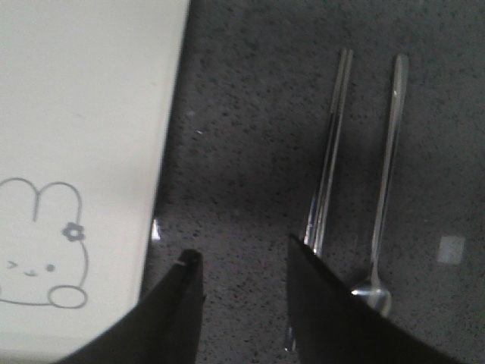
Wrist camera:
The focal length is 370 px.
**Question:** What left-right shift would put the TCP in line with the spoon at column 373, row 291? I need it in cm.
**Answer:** 8.1 right

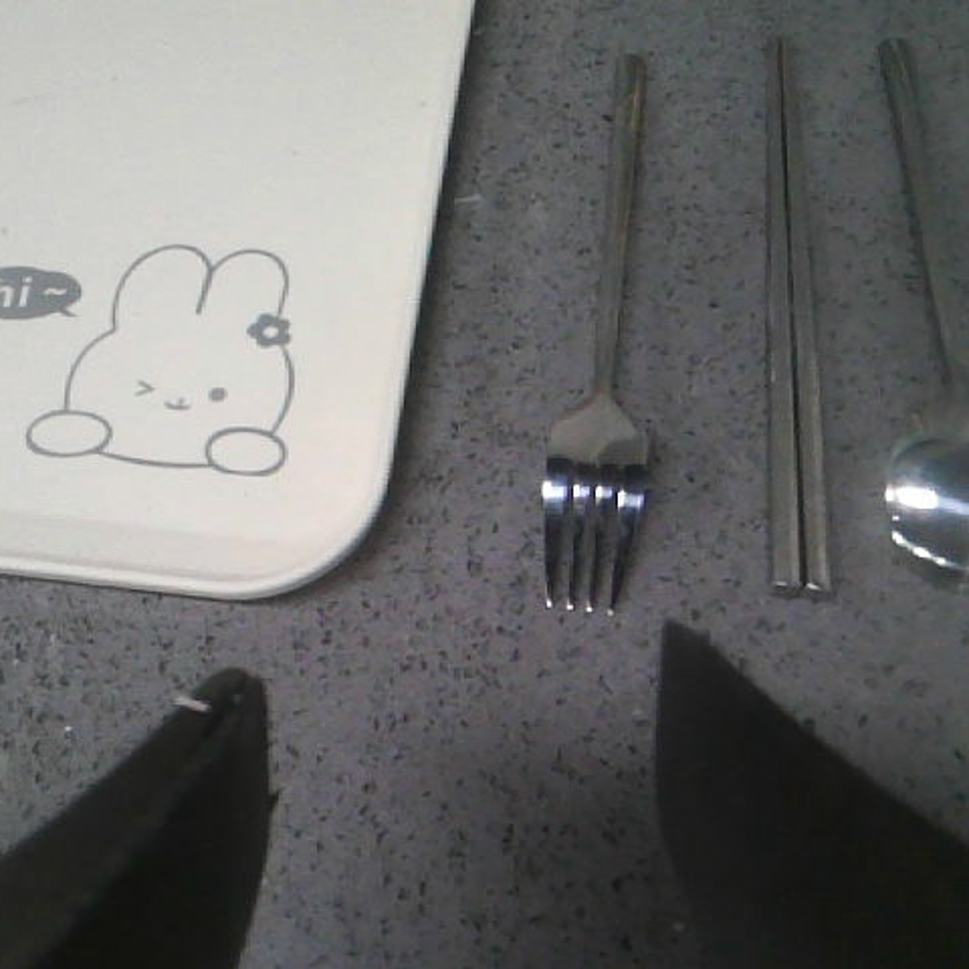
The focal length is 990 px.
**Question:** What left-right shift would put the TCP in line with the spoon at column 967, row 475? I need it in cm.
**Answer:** 12.2 right

